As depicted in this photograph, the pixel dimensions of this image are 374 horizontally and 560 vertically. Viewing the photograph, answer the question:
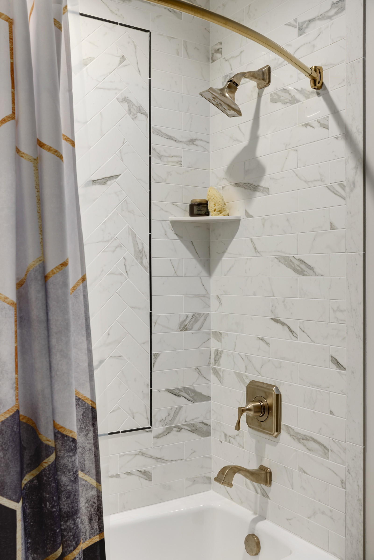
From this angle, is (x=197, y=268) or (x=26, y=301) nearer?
(x=26, y=301)

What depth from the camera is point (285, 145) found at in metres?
1.70

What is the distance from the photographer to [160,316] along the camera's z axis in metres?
1.95

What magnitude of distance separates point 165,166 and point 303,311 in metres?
0.90

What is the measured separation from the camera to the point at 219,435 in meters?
2.05

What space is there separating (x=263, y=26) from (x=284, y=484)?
1835mm

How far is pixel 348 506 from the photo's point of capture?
1430 millimetres

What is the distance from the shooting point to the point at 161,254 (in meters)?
1.96

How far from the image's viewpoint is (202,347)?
2078 millimetres

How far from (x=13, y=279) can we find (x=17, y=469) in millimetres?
331

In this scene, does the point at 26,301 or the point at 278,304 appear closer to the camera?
the point at 26,301

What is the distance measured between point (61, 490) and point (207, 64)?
196cm

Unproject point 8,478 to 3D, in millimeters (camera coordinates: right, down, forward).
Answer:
(-305, 340, 745)

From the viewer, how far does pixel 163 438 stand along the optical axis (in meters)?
1.95

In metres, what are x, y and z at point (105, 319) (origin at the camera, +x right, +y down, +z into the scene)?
(-0.30, 0.15, 1.62)

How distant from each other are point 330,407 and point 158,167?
3.99 feet

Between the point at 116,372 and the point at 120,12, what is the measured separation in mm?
1521

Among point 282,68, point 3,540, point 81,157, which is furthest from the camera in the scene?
point 282,68

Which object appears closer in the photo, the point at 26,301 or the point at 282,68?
the point at 26,301

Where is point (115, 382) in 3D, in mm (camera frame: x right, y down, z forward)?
(-300, 431, 1825)

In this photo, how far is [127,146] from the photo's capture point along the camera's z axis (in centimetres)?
187

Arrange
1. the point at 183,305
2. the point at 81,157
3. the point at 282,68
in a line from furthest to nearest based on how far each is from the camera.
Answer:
the point at 183,305
the point at 282,68
the point at 81,157

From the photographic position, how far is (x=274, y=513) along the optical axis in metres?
1.72
